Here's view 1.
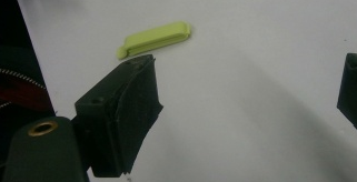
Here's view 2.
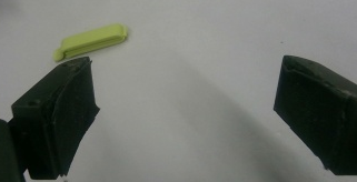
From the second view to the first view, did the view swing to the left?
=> yes
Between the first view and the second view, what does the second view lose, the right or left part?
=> left
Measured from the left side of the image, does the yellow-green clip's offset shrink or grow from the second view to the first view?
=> grow
